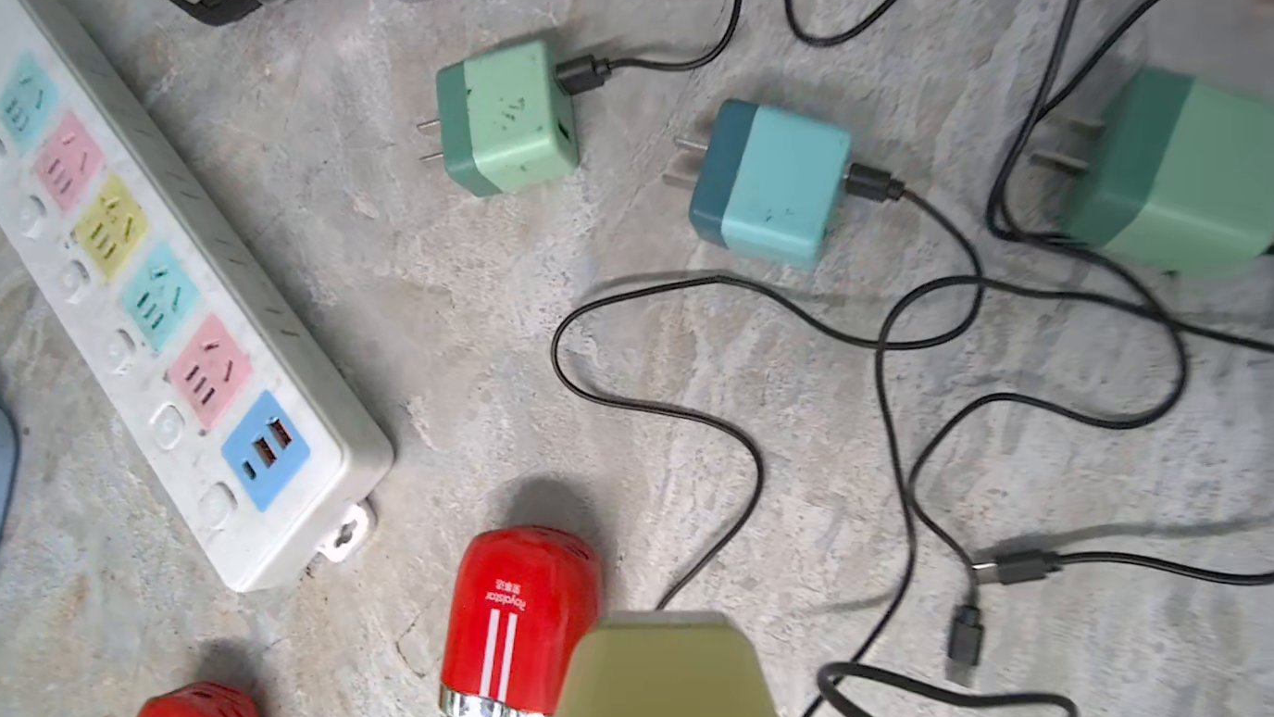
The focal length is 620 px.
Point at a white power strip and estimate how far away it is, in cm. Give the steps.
Position in the image: (261, 441)
Endpoints: (69, 334), (232, 230)
Span in pixels = sqrt((232 - 69)^2 + (334 - 230)^2) = 193 px
True span: about 8.4 cm
Depth = focal length * true span / span in pixels = 620 * 8.4 / 193 = 27.0 cm
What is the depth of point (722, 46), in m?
0.24
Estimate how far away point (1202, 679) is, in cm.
19.3
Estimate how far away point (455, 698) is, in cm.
21.7
